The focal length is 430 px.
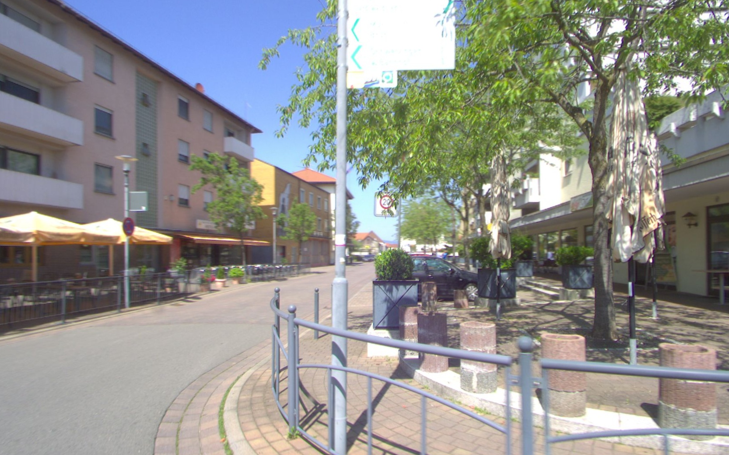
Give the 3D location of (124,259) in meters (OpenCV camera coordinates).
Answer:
(-12.89, 1.67, 23.29)

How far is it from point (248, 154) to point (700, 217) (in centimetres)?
3139

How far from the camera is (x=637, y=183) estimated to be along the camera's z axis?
4808 millimetres

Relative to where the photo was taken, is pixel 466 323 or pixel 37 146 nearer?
pixel 466 323

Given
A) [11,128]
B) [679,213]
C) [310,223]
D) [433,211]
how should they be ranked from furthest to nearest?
[433,211] > [310,223] > [11,128] > [679,213]

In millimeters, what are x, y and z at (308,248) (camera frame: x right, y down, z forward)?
(-6854, 2567, 52681)

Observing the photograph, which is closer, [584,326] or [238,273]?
[584,326]

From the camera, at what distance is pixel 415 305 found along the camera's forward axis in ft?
20.2

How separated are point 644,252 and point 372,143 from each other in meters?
3.43

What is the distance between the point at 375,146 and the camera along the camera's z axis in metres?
5.78

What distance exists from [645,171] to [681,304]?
713cm

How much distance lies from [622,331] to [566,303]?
3.57 metres

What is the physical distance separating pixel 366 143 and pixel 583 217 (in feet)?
52.3

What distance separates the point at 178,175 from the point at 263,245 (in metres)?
15.9

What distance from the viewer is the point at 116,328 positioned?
9.60 m

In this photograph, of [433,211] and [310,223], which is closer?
[310,223]

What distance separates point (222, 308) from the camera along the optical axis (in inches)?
509

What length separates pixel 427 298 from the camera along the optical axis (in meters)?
9.79

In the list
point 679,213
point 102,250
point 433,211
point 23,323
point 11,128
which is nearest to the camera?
point 23,323

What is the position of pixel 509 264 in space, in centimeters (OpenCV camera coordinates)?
(353, 86, 1032)

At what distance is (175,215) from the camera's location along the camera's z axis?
2764 cm

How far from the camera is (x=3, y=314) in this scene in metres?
11.6

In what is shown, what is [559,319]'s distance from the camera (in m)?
8.14
